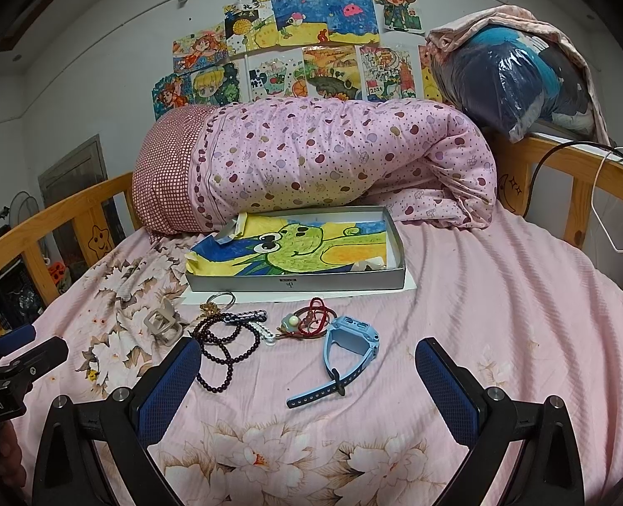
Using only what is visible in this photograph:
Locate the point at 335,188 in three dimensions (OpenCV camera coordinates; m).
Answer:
(0.048, -0.131, 0.504)

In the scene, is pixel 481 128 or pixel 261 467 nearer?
pixel 261 467

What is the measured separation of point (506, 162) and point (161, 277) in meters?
0.824

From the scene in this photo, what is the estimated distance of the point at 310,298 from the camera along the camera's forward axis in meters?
0.351

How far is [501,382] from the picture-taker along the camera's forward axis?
0.557ft

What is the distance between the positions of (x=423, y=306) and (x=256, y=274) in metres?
0.264

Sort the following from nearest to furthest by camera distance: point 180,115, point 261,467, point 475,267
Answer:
point 261,467 < point 475,267 < point 180,115

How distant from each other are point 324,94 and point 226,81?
486mm

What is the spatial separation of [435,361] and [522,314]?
0.801ft

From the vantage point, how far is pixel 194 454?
0.151 m

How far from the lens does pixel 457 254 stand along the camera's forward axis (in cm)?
38.0

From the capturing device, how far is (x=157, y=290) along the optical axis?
1.281 ft

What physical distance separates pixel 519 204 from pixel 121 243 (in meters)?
1.003

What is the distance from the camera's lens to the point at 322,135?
0.484 m

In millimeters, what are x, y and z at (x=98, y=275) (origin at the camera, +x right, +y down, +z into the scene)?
(-482, 42, 427)

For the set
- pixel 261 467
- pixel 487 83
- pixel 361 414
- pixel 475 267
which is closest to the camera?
pixel 261 467

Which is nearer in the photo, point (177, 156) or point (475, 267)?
point (475, 267)

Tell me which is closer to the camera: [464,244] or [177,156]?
[464,244]

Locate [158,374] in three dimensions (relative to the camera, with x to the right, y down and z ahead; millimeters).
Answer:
(-54, 43, 71)

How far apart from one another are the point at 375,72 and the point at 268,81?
20.24 inches

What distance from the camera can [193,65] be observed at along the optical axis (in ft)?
3.056

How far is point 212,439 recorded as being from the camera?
0.168 m

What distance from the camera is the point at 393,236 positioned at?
43.6 centimetres
